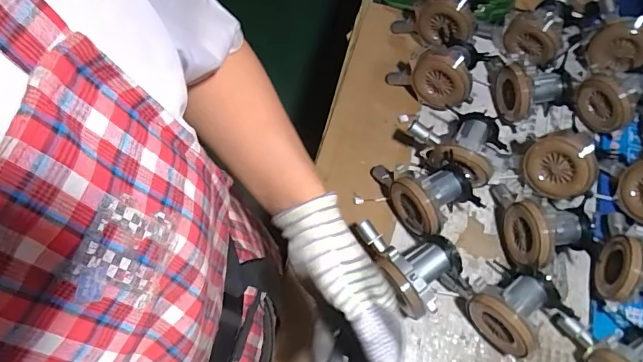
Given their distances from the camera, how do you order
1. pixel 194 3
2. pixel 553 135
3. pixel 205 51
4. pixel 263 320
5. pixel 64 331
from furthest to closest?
pixel 553 135, pixel 263 320, pixel 194 3, pixel 205 51, pixel 64 331

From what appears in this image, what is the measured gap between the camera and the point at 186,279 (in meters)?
0.23

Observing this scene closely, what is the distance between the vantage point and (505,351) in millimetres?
636

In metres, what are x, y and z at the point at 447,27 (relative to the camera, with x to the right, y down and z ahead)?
(0.229, -0.279, 0.811)

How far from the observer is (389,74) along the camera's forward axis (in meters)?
0.84

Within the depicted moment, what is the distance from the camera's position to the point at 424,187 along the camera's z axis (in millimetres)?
641

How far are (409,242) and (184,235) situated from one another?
55.3 centimetres

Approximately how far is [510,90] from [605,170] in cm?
20.8

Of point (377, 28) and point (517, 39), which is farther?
point (377, 28)

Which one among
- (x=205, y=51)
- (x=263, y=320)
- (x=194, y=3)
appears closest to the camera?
(x=205, y=51)

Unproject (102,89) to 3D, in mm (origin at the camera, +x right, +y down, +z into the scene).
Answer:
(-94, -39, 193)

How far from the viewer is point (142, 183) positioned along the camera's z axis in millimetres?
205

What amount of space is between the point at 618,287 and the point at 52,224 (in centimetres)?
71.7

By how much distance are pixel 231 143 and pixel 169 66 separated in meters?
0.13

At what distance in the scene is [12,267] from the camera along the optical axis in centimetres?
16.6

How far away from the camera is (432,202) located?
648 millimetres

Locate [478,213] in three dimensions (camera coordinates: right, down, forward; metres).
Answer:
(0.263, 0.054, 0.753)

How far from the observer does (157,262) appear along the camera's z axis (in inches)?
8.33

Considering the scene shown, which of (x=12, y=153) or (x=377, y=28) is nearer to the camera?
(x=12, y=153)

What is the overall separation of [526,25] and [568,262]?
0.41 metres

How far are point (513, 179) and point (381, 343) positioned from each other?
539 millimetres

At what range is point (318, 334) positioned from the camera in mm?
406

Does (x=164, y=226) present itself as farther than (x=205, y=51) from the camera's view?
No
